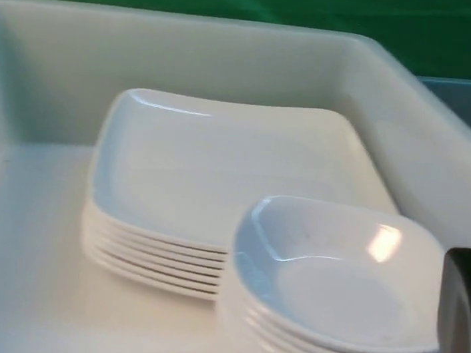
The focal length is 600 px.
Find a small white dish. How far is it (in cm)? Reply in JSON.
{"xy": [196, 155], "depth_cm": 52.6}
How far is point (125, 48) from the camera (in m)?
0.58
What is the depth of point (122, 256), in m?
0.41
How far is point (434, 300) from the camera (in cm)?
32.5
